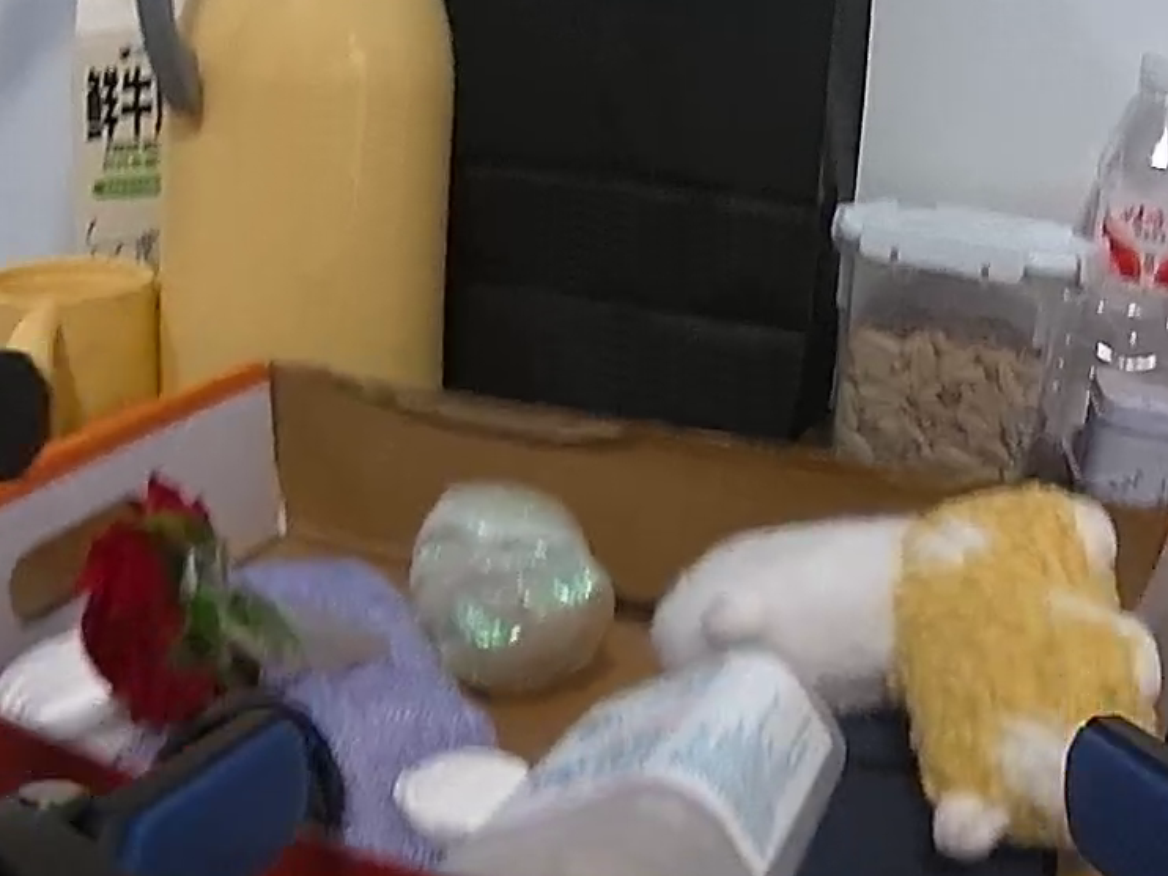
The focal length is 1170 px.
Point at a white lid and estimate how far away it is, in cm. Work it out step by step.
Pixel: (926, 238)
Edge pixels: (836, 220), (1083, 262)
Apparent size = sqrt((1083 - 836)^2 + (262 - 220)^2) = 251 px
Physical size: about 11.4 cm
Distance from the camera = focal length * physical size / apparent size = 1170 * 11.4 / 251 = 53.1 cm
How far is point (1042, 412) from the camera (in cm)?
52.2
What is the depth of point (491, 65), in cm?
57.4
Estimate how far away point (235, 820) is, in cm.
10.9
